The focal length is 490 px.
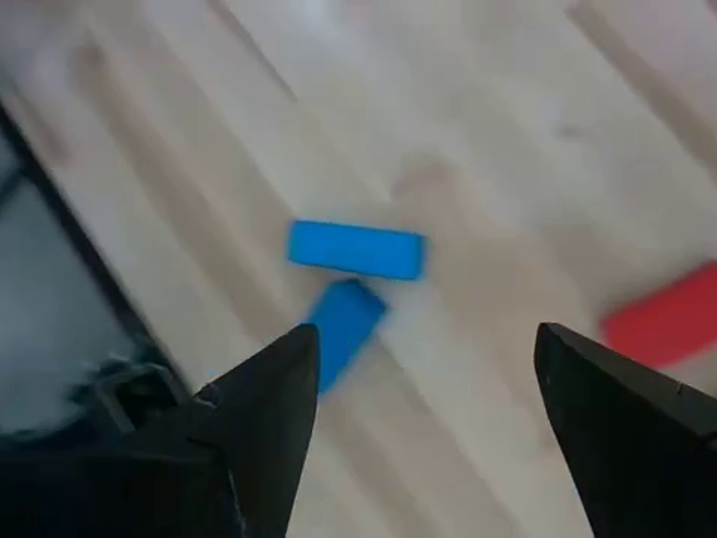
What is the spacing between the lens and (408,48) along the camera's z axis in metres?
0.256

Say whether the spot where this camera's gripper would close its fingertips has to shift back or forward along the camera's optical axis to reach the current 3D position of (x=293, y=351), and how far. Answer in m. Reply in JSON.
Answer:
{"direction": "back", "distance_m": 0.019}

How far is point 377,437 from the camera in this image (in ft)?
0.936

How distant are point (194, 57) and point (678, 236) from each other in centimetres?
29.6

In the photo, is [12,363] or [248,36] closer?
[248,36]

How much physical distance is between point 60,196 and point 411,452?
31.1 cm

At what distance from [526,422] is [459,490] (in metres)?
0.057

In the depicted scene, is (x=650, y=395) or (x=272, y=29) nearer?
(x=650, y=395)

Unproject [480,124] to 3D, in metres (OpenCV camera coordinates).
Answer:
(0.063, -0.074, 0.245)

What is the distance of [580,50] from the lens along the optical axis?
0.729 ft

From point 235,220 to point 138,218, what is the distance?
0.266ft

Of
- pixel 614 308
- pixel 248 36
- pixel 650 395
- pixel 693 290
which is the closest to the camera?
pixel 650 395

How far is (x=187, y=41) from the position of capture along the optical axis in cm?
31.4

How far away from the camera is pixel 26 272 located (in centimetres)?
39.4

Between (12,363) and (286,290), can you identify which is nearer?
(286,290)

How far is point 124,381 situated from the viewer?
1.010 ft

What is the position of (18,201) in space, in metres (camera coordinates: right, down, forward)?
(-0.261, -0.052, 0.390)

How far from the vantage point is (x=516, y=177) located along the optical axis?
24.0 centimetres

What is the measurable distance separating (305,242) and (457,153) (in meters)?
0.097

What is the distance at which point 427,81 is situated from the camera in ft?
0.833

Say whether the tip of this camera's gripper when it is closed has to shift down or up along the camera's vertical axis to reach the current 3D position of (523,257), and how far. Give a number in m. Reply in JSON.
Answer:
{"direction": "up", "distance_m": 0.023}

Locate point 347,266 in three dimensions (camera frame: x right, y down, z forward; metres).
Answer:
(-0.005, -0.001, 0.267)

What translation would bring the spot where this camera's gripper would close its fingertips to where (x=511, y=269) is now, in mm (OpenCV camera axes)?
(60, -17, 137)

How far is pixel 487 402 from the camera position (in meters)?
0.257

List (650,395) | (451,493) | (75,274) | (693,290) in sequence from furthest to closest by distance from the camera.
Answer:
1. (75,274)
2. (451,493)
3. (693,290)
4. (650,395)

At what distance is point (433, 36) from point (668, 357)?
0.194 meters

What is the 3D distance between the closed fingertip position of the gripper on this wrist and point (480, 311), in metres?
0.153
